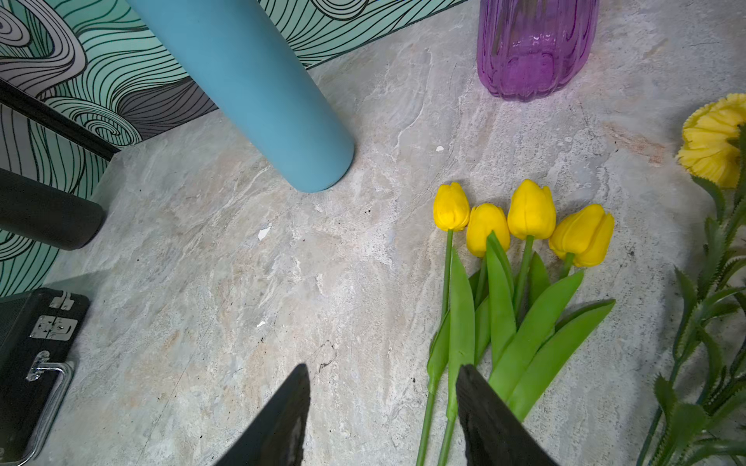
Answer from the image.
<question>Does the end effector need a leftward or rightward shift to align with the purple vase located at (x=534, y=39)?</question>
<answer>right</answer>
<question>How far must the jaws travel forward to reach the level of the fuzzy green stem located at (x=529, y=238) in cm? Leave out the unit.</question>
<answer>12.5</answer>
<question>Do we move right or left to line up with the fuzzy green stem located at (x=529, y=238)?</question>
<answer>right</answer>
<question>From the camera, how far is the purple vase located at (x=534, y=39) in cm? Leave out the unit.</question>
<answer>23.7</answer>
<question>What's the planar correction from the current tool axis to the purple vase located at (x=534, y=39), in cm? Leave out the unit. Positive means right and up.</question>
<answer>(13.8, 12.7)</answer>
